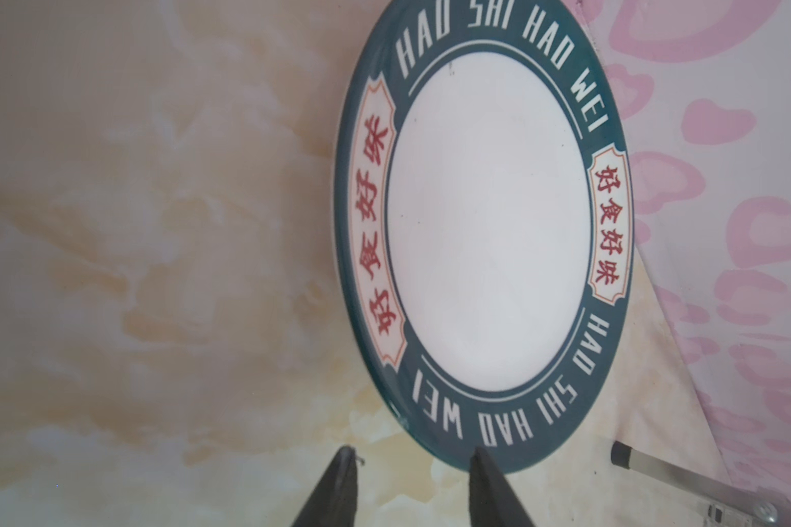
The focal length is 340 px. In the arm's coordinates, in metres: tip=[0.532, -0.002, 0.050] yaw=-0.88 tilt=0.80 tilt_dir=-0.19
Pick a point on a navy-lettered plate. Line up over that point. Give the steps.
Navy-lettered plate: pixel (486, 219)
Going straight down, the gripper lands at: (342, 422)
Offset right in the picture: about 0.069 m
Offset up in the picture: about 0.074 m
Picture right, in the arm's axes = (cos(yaw), sin(yaw)) = (cos(-0.88), sin(-0.88)) = (0.637, -0.771)
Picture up, in the arm's axes = (-sin(yaw), cos(yaw)) = (0.771, 0.637)
Move = offset right * picture right + offset up * picture up = 0.069 * (0.637, -0.771) + 0.074 * (0.771, 0.637) = (0.101, -0.006) m
Goal = tip + move = (0.532, -0.002) + (0.101, -0.006) = (0.633, -0.008) m
Distance to move = sqrt(0.101^2 + (-0.006)^2) = 0.101 m
Lined up before moving (within 0.02 m)? 0.101 >= 0.02, so no
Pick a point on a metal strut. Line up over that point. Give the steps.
Metal strut: pixel (677, 469)
Going straight down, the gripper lands at: (342, 422)
Offset right in the picture: about 0.226 m
Offset up in the picture: about -0.074 m
Picture right, in the arm's axes = (cos(yaw), sin(yaw)) = (cos(-0.88), sin(-0.88)) = (0.637, -0.771)
Picture up, in the arm's axes = (-sin(yaw), cos(yaw)) = (0.771, 0.637)
Move = offset right * picture right + offset up * picture up = 0.226 * (0.637, -0.771) + (-0.074) * (0.771, 0.637) = (0.087, -0.221) m
Goal = tip + move = (0.532, -0.002) + (0.087, -0.221) = (0.619, -0.223) m
Distance to move = sqrt(0.087^2 + (-0.221)^2) = 0.238 m
Lined up before moving (within 0.02 m)? 0.238 >= 0.02, so no
